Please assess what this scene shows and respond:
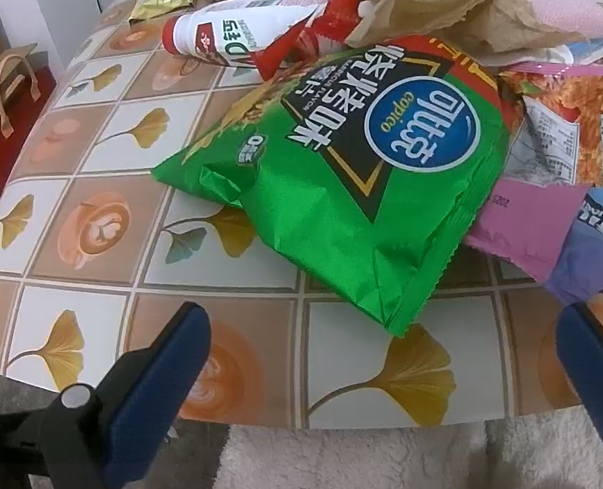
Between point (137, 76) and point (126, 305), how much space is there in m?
0.267

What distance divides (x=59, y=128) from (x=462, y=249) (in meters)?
0.376

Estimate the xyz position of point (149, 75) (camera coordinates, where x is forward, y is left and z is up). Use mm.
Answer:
(393, 160, 165)

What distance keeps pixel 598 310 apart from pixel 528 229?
0.238 feet

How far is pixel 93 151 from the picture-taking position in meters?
0.332

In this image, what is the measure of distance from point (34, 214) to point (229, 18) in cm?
23.0

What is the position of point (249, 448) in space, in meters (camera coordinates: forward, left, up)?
(0.209, 0.031, -0.108)

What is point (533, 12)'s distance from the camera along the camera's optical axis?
0.210 m

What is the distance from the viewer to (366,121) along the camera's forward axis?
206mm

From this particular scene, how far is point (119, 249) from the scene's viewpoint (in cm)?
26.4

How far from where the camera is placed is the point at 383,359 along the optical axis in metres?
0.199

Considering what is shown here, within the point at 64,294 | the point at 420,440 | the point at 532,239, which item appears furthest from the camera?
the point at 64,294

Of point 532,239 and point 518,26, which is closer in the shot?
point 532,239

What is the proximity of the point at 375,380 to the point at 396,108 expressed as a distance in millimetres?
136

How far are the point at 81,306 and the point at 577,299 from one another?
27.0cm

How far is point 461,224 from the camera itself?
182mm

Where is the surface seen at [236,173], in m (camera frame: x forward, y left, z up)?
(0.225, 0.035, 0.037)

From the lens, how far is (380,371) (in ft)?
0.645

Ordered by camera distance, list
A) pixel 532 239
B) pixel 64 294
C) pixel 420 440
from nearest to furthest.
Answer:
1. pixel 532 239
2. pixel 420 440
3. pixel 64 294

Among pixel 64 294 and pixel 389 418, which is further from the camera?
pixel 64 294

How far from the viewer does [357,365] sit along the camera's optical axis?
0.200 meters

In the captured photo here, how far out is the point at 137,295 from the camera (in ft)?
0.793

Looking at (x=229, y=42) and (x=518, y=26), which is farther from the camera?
(x=229, y=42)
